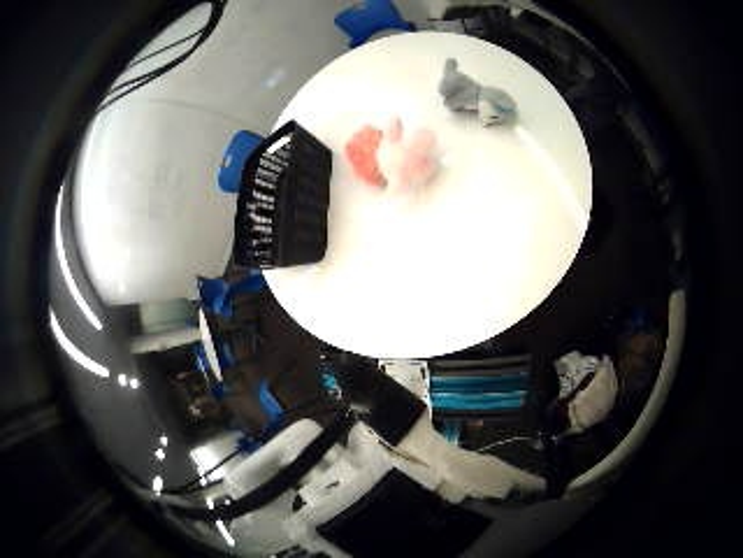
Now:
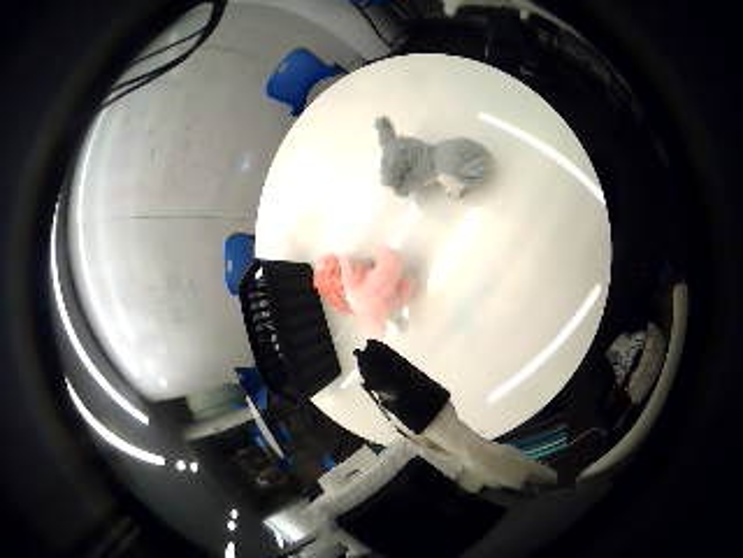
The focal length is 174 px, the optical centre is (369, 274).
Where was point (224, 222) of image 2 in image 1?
[234, 123]
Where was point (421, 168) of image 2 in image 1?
[468, 94]
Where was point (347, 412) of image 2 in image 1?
[313, 308]
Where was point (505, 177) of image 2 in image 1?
[523, 125]
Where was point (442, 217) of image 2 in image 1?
[470, 134]
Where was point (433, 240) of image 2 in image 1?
[458, 146]
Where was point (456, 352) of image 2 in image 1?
[453, 238]
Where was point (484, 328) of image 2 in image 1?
[482, 221]
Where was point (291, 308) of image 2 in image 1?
[304, 171]
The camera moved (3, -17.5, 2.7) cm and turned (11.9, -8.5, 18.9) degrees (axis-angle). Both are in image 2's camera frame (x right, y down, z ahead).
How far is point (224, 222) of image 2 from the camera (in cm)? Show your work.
Same point in image 1: (234, 123)
Lens distortion: too large to triangulate
Depth: about 142.7 cm
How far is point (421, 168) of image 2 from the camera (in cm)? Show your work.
Same point in image 1: (468, 94)
Lens distortion: too large to triangulate
Depth: about 18.7 cm
